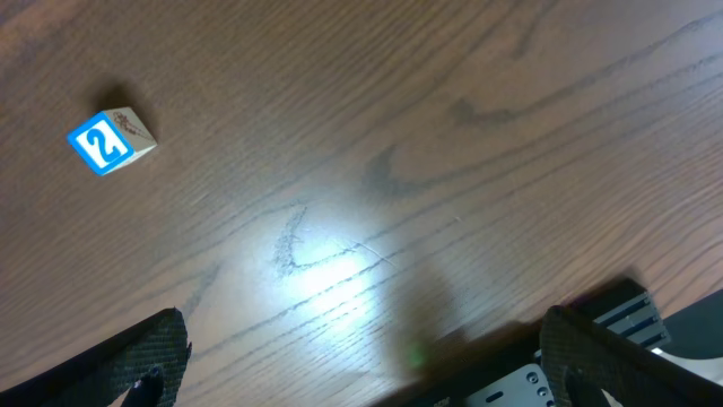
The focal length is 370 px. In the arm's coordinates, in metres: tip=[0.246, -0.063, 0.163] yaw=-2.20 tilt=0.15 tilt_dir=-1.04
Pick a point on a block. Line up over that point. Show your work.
Block: at (111, 140)
Going straight down, the gripper lands at: (344, 179)
Gap right in the image ≈ -0.141 m
Gap up in the image ≈ 0.032 m
Image right, in the arm's axes = (cos(yaw), sin(yaw)) = (cos(-2.20), sin(-2.20)) = (-0.589, -0.808)
Image up, in the arm's axes = (-sin(yaw), cos(yaw)) = (0.808, -0.589)
Move = gap right × image right + gap up × image up = -0.141 × (-0.589, -0.808) + 0.032 × (0.808, -0.589) = (0.109, 0.095) m
New position = tip + move = (0.246, -0.063) + (0.109, 0.095) = (0.355, 0.032) m
Length of the move = √(0.109² + 0.095²) = 0.145 m
Lined up before moving (within 0.02 m)? 0.145 ≥ 0.02, so no
